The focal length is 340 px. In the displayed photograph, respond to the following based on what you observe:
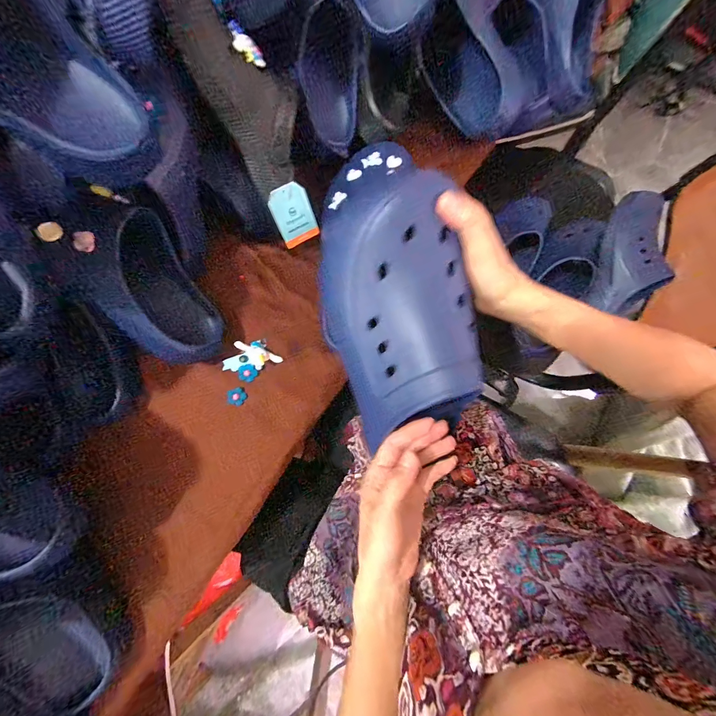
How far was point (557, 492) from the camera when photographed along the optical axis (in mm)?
392

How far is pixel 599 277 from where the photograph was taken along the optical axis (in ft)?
1.911

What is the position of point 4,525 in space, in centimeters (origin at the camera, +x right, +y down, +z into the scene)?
(-36.3, 17.2, 34.8)

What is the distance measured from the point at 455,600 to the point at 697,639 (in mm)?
160

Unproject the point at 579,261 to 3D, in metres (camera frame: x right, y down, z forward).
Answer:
(0.388, -0.169, 0.594)

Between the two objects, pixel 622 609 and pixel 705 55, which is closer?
pixel 622 609

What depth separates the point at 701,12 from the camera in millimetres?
1128

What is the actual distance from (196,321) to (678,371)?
0.525 meters

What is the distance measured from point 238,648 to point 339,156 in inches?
52.04

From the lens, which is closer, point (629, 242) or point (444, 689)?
point (444, 689)

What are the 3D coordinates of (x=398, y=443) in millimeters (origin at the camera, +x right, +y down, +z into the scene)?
(37, 77, 308)

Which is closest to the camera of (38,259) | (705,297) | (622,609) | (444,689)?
(622,609)

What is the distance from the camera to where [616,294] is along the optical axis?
0.577 meters

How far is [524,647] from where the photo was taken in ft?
0.683

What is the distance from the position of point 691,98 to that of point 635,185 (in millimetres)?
451

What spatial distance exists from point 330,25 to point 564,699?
0.636m

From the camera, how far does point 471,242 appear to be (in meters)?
0.259

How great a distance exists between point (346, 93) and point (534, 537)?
1.820 feet

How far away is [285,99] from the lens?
389 mm

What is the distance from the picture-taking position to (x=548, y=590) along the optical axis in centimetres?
23.1

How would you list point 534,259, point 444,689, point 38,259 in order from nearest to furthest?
point 444,689 < point 38,259 < point 534,259

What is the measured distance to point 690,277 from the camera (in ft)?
3.461

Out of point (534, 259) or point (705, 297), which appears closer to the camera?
point (534, 259)
